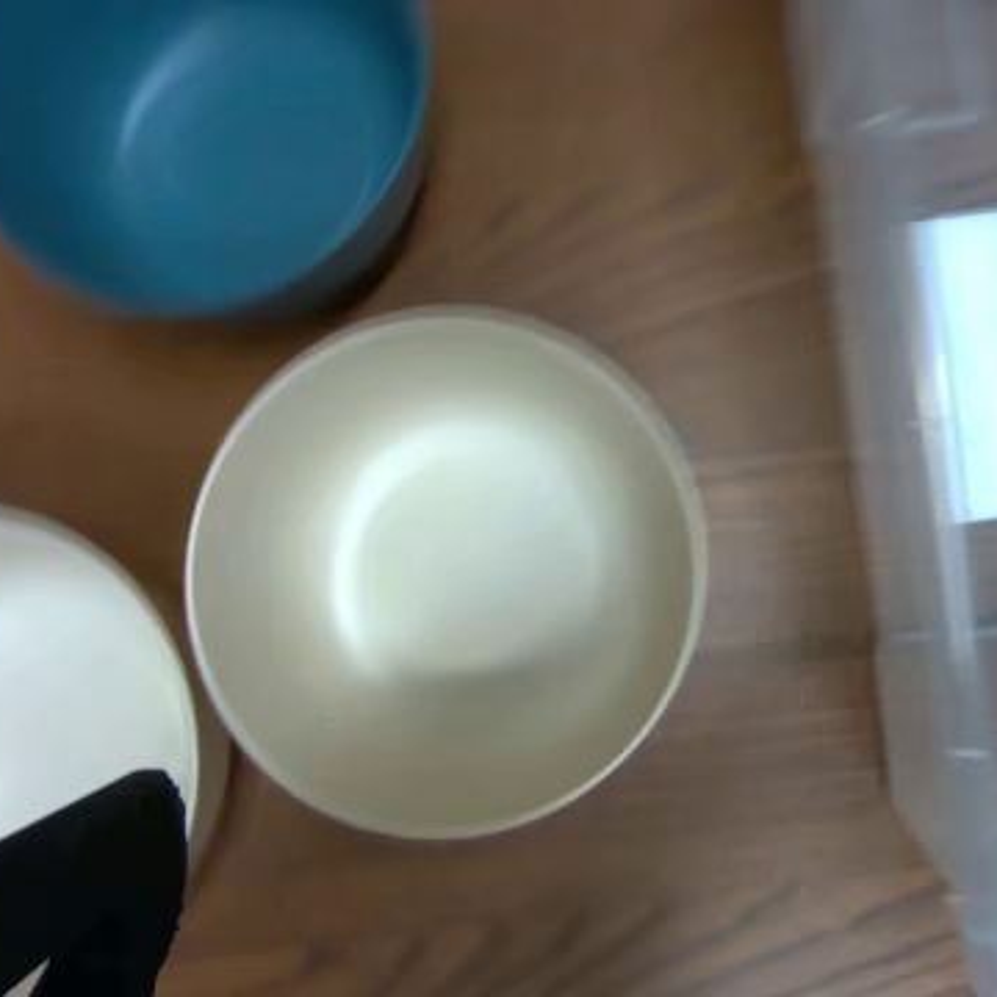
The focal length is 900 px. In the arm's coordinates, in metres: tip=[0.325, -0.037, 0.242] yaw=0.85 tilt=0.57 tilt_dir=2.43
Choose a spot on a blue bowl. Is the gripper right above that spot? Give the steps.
Blue bowl: at (189, 142)
Spot straight below the gripper: (628, 663)
Error right in the image ≈ -0.186 m
Error up in the image ≈ 0.213 m
Image right, in the arm's axes = (cos(yaw), sin(yaw)) = (cos(0.85), sin(0.85)) = (0.660, 0.751)
Image up, in the arm's axes = (-sin(yaw), cos(yaw)) = (-0.751, 0.660)
Move = error right · image right + error up · image up = -0.186 · (0.660, 0.751) + 0.213 · (-0.751, 0.660) = (-0.283, 0.001) m
New position = tip + move = (0.325, -0.037) + (-0.283, 0.001) = (0.042, -0.036) m
Distance to move = √((-0.283)² + 0.001²) = 0.283 m
Lined up (within 0.02 m)? 0.283 ≥ 0.02, so no
